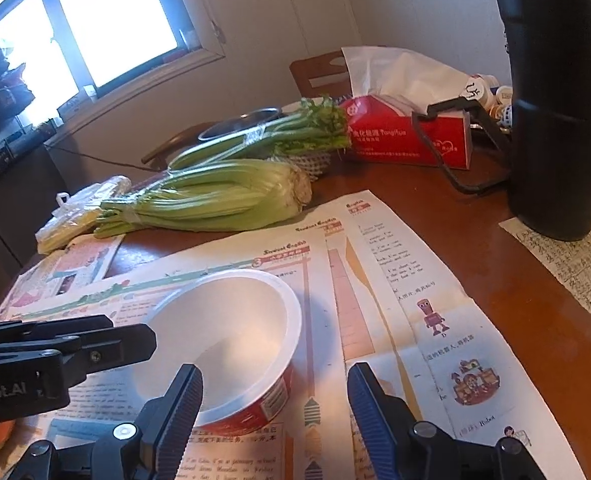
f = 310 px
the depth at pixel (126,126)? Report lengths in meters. 1.195 m
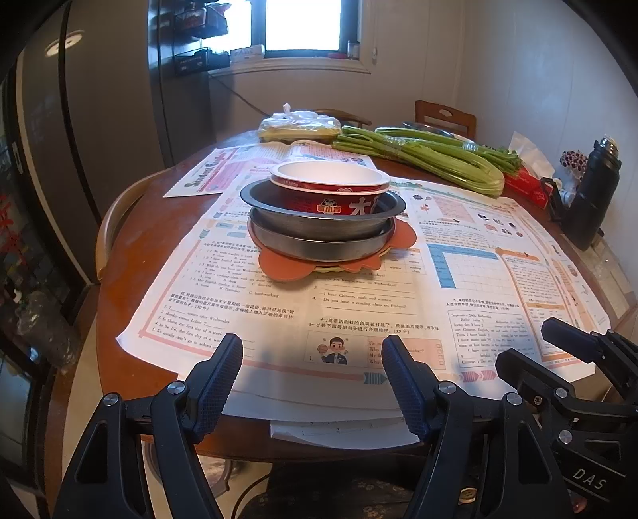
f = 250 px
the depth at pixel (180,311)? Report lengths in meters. 0.193 m
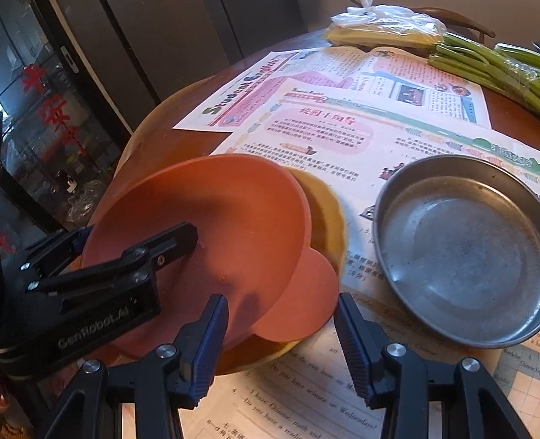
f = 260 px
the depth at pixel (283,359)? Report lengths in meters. 0.130 m
